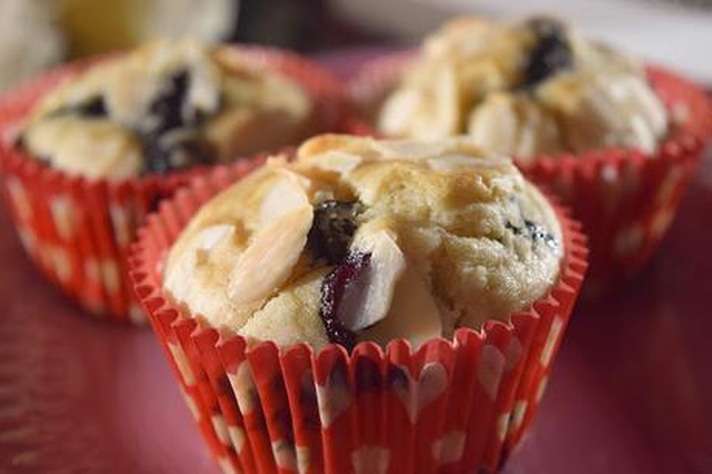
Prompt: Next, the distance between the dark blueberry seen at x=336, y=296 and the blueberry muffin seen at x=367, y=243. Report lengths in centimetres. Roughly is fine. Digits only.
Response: 1

